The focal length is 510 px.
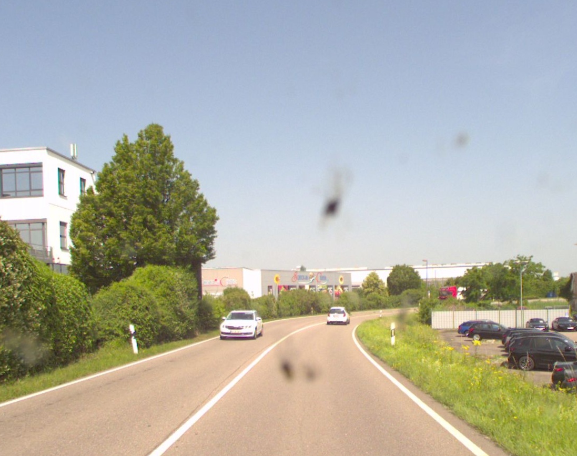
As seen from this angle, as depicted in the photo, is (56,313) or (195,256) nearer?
(56,313)

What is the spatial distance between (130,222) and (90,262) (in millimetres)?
2792

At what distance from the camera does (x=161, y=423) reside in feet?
21.8

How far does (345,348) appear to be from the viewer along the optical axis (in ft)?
62.7

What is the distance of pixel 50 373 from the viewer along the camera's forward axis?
12185 mm

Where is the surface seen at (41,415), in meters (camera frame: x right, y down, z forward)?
(-3.73, 2.78, 7.44)

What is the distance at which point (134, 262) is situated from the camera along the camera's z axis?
25.3m

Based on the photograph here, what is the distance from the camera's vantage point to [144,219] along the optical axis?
25.6 metres

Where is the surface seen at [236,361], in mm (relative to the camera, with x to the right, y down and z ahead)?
(-1583, 3957, 14963)

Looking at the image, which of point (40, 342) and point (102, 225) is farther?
point (102, 225)

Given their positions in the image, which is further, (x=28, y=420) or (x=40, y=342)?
(x=40, y=342)

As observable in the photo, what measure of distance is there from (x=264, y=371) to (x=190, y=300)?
13.1 metres

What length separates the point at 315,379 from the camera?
10.9 meters

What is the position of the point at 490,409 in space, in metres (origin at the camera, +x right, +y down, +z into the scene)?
(2.70, 2.40, 6.50)

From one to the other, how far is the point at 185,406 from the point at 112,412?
3.59 feet

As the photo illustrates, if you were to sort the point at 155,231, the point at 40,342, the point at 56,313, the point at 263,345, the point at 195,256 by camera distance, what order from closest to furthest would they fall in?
the point at 40,342
the point at 56,313
the point at 263,345
the point at 155,231
the point at 195,256

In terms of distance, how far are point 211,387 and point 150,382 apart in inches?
71.1

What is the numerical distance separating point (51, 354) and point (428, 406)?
9742 millimetres

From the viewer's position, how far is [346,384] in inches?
391

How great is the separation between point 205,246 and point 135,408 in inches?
778

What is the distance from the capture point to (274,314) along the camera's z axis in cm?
5497

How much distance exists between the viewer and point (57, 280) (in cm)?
1377

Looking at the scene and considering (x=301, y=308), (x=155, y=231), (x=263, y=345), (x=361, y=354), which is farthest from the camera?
(x=301, y=308)
